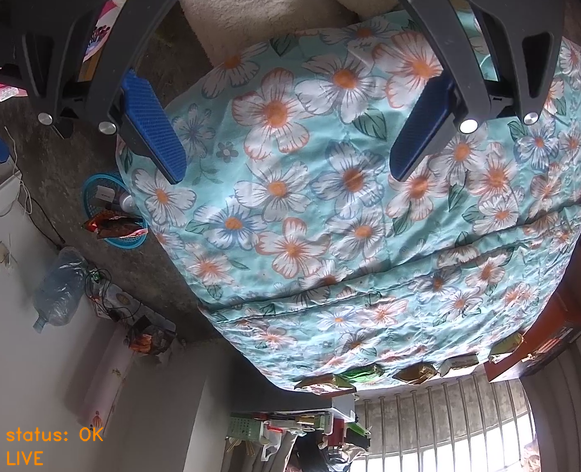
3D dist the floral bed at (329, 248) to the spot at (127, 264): 1.146 m
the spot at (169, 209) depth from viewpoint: 0.240 m
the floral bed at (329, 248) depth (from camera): 0.255 m
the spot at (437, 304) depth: 0.282 m
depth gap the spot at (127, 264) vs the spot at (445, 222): 0.821 m
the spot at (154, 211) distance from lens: 0.245 m
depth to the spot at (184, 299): 1.150 m
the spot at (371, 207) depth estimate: 0.226 m
